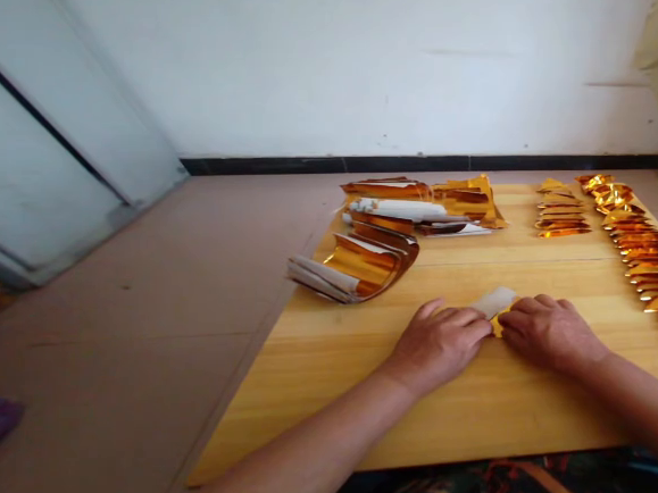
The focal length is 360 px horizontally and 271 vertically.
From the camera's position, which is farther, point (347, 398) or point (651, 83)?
point (651, 83)

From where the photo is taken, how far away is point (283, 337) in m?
0.52

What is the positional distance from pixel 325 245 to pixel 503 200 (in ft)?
1.08

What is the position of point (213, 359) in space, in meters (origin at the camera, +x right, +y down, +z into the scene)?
(-0.256, 0.377, 1.230)

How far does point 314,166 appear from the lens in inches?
78.78

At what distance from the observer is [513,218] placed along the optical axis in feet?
1.91

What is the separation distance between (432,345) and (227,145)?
189.4 cm

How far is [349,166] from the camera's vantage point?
192.0cm

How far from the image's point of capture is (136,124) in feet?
6.21

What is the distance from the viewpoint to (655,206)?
115.8 cm

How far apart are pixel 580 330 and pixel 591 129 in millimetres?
1571

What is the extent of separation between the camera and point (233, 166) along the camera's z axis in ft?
7.03

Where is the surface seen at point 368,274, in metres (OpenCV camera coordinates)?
(0.051, 0.053, 0.540)

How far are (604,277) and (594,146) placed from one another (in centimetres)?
143.9

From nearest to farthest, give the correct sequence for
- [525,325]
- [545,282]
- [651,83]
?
1. [525,325]
2. [545,282]
3. [651,83]

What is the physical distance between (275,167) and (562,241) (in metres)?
1.77

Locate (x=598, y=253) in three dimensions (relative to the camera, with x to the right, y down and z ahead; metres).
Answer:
(0.392, 0.029, 0.461)

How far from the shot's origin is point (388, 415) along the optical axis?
35.2 cm

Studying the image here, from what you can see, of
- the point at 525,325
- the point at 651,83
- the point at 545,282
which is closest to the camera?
the point at 525,325

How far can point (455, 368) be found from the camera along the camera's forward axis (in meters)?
0.38

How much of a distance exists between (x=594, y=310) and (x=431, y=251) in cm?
26.8

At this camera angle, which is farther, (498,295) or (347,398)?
(498,295)

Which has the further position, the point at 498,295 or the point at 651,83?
the point at 651,83
